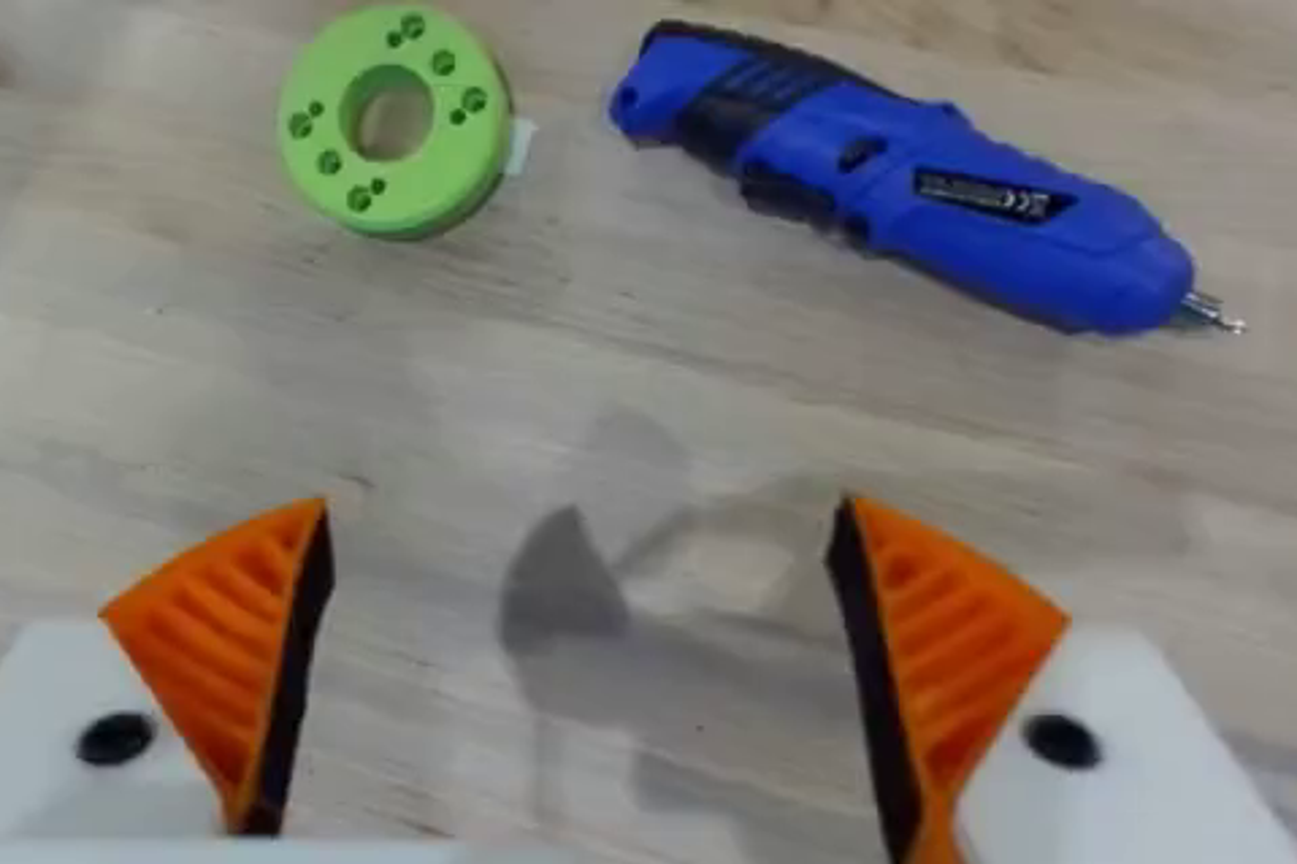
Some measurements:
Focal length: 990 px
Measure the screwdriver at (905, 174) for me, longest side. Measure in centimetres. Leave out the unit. 22.5
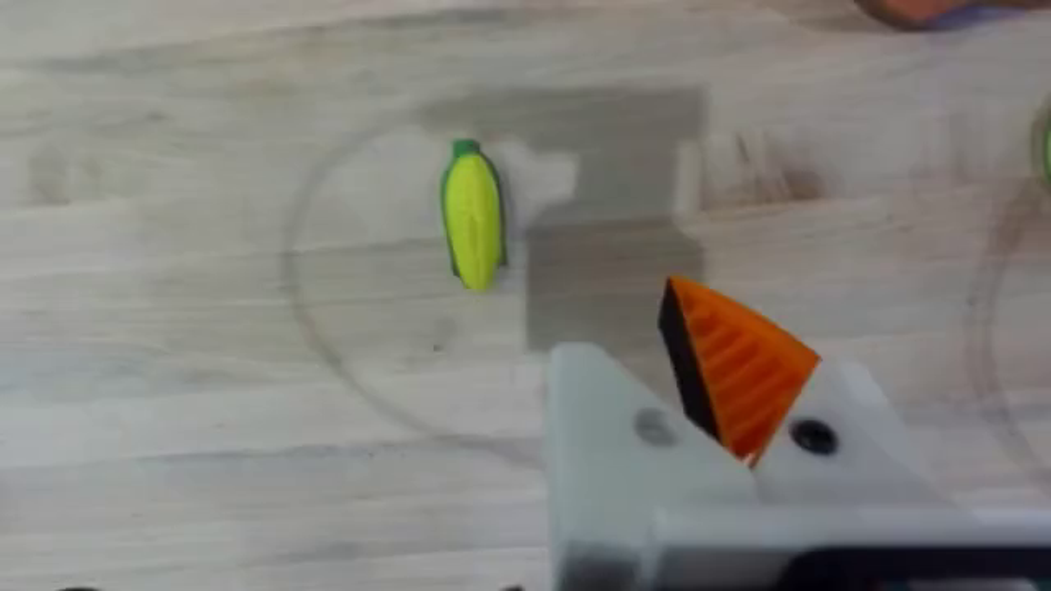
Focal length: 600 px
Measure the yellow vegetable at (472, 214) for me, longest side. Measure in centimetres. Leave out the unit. 9.0
